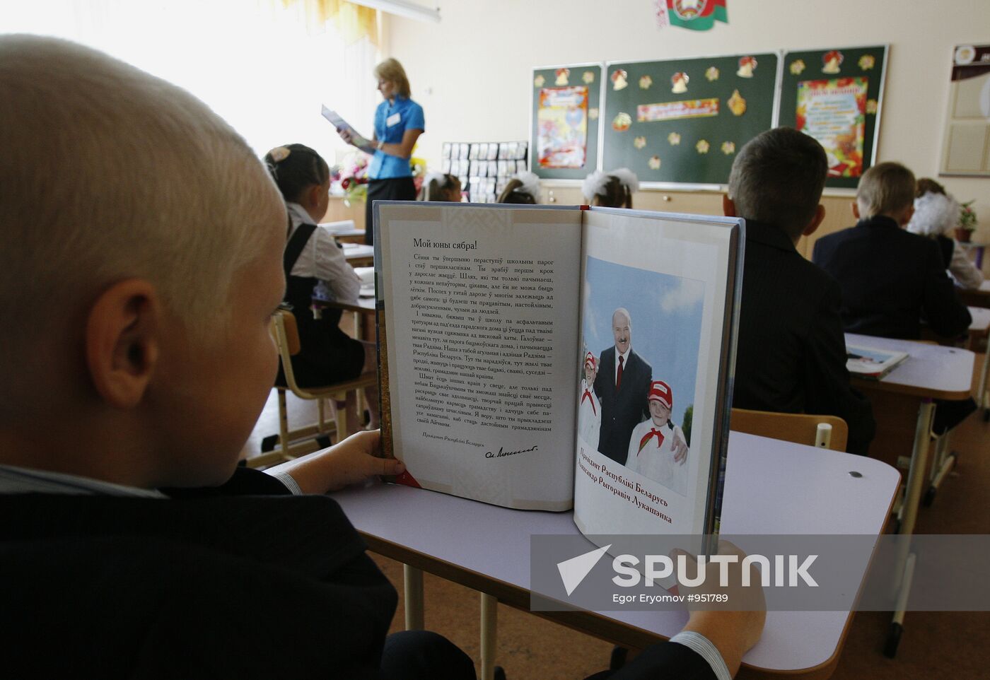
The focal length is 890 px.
[request] What distance is the school desk seen at column 896, row 407 from the camera at? (Unit: millimetres) Just the number.
[reply] 1688
[request] Now find how far the open book seen at column 556, row 358 is from the school desk seen at column 896, row 407. (Unit: millimetres) Just the number.
[reply] 1119
[request] Is the open book seen at column 556, row 358 out past 1400 mm from the camera? Answer yes or no.
[reply] no
[request] Looking at this photo, what's the depth of the book page with text? (Unit: millimetres) Just the number.
[reply] 841
